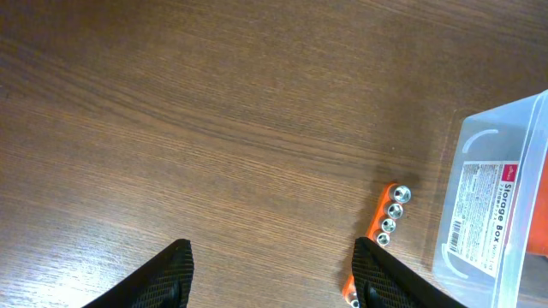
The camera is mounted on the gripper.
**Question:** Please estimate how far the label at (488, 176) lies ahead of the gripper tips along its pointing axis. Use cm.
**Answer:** 13.5 centimeters or so.

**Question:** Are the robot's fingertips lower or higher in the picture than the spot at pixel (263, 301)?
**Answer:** In the picture, the robot's fingertips appear higher than the spot at pixel (263, 301).

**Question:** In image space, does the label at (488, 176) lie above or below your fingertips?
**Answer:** In the camera image, the label at (488, 176) is above the fingertips.

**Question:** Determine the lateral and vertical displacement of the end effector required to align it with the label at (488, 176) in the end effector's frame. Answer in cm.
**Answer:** It's 18.6 centimeters right and 5.0 centimeters down in the gripper's frame.

